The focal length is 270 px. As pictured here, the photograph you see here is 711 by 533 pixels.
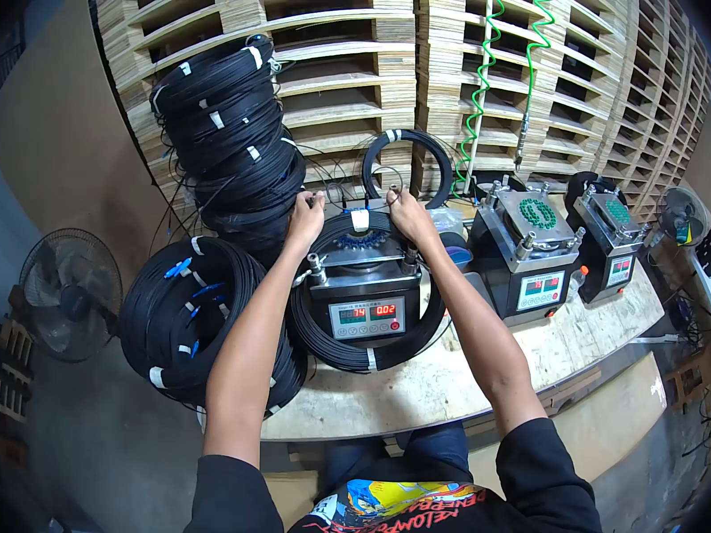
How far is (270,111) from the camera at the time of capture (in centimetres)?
58.3

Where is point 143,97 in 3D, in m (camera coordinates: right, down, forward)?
(-0.742, -0.590, 0.591)

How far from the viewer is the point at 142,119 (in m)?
0.652

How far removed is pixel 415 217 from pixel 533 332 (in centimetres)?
52.7

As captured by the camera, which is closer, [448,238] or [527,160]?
[448,238]

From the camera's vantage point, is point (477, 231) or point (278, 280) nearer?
point (278, 280)

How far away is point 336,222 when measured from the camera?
475 millimetres

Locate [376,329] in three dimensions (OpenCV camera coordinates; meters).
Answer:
(0.045, 0.131, 0.562)

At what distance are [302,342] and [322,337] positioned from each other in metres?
0.052

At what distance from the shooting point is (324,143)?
2.967 ft

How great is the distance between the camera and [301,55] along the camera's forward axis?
610mm

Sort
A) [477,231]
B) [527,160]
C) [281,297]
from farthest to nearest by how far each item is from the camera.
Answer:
[527,160] → [477,231] → [281,297]

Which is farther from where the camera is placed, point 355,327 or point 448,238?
point 448,238

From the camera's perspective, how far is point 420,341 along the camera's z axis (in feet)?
1.685

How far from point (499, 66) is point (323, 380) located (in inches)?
53.59

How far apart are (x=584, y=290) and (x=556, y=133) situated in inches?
32.47

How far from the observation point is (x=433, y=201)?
89.3 centimetres

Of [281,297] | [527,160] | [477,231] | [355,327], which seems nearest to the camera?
[281,297]

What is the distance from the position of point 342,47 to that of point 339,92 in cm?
25.2

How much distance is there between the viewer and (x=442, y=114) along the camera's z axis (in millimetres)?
808

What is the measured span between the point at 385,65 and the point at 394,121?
0.204 metres

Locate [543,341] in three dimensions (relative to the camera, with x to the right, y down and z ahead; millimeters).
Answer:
(535, 216, 620)

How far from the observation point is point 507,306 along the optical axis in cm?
57.1
